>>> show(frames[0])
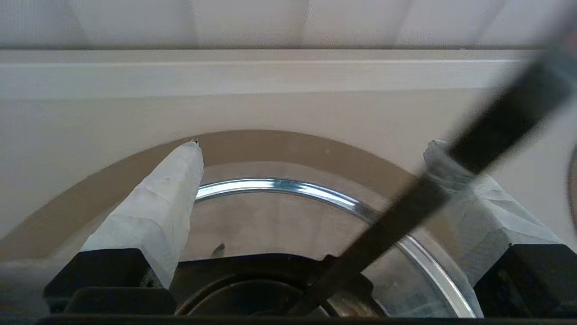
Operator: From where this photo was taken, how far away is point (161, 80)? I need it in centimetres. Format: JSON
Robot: {"result_cm": 21.9}
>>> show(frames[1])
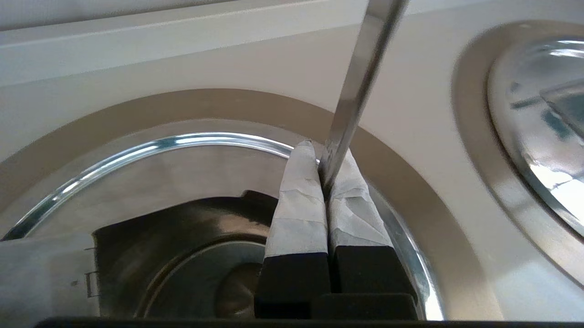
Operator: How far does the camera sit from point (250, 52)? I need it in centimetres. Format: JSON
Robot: {"result_cm": 21.1}
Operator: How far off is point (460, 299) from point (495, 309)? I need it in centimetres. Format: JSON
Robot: {"result_cm": 1.8}
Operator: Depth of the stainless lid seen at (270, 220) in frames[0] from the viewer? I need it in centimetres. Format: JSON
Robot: {"result_cm": 17.7}
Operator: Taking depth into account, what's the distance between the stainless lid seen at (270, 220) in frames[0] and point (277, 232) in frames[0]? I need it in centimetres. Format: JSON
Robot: {"result_cm": 0.8}
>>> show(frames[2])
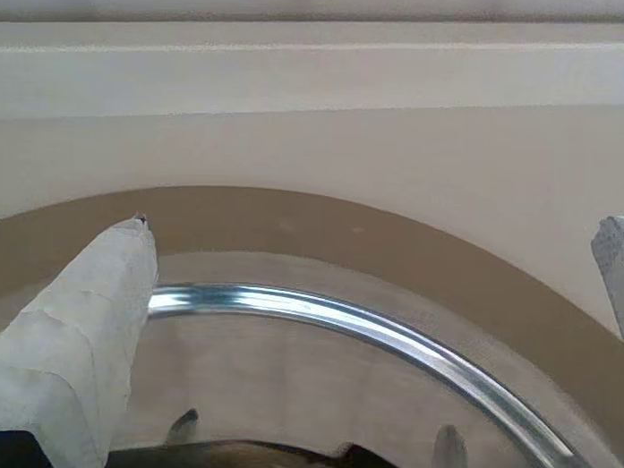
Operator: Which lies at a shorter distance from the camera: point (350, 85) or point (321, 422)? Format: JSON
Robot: {"result": "point (321, 422)"}
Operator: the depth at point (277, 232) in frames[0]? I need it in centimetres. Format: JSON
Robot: {"result_cm": 17.4}
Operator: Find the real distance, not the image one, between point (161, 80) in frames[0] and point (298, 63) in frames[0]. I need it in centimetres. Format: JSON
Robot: {"result_cm": 10.5}
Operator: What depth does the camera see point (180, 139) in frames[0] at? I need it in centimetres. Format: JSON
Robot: {"result_cm": 20.5}
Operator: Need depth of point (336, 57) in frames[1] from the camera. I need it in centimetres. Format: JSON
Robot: {"result_cm": 22.0}
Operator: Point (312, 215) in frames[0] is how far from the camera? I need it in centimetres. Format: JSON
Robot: {"result_cm": 18.1}
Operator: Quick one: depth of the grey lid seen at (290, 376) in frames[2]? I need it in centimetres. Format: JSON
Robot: {"result_cm": 16.9}
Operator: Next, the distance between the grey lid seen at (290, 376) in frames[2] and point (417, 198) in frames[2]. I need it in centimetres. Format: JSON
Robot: {"result_cm": 8.7}
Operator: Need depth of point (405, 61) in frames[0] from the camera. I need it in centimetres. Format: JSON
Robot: {"result_cm": 24.5}
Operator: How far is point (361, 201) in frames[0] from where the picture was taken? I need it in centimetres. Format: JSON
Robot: {"result_cm": 18.6}
